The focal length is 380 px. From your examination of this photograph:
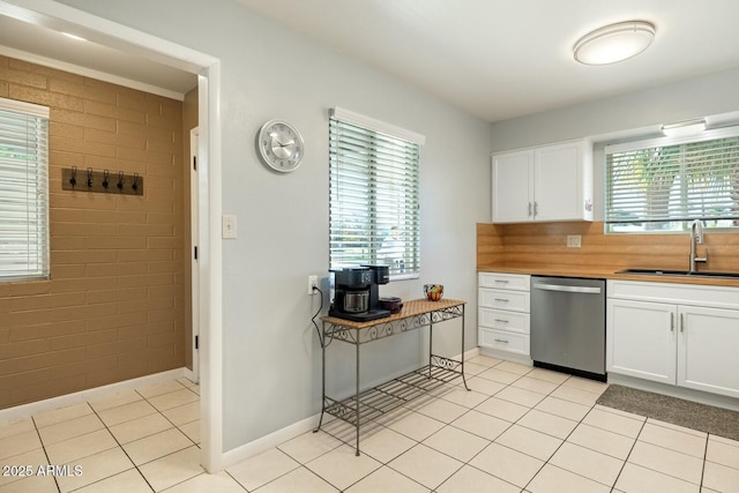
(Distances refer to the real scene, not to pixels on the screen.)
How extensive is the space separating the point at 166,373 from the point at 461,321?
2765 mm

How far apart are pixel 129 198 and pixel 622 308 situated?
416 cm

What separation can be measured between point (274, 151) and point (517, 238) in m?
3.19

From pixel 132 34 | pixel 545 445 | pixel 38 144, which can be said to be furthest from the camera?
pixel 38 144

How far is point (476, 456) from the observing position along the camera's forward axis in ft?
7.05

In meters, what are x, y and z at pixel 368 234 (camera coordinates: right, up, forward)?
(0.00, 0.09, 2.86)

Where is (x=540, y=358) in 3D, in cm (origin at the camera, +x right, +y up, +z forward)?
(161, -105, 353)

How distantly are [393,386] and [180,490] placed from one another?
1612mm

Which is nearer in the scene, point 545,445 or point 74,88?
point 545,445

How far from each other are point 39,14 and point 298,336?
195 centimetres

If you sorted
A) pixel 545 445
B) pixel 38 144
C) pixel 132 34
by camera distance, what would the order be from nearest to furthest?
pixel 132 34, pixel 545 445, pixel 38 144

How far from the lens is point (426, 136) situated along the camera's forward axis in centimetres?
340

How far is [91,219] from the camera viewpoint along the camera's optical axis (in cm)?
291

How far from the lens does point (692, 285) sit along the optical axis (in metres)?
2.79

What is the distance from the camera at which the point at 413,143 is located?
10.7 ft

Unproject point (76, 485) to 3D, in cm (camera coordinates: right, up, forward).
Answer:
(-147, -120, 190)

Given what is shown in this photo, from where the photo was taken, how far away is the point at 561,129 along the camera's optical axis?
3.73 metres

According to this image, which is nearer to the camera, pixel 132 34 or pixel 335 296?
pixel 132 34

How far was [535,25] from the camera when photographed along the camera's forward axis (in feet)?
7.61

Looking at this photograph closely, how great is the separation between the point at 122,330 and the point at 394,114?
282 centimetres

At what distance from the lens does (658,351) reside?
2.94 meters

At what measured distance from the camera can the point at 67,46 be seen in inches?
99.8

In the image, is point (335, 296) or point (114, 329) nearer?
point (335, 296)
